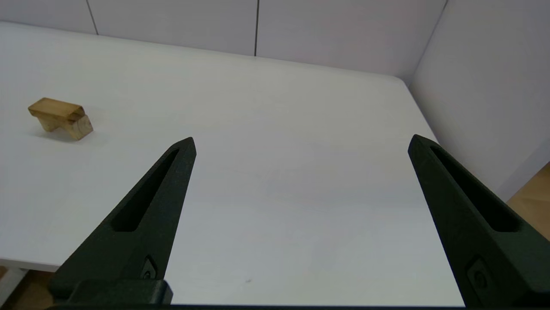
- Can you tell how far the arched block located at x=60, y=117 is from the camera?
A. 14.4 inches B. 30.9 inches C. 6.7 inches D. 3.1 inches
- A.
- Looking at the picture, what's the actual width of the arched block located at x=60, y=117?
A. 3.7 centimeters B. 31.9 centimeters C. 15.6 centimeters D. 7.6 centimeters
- A.
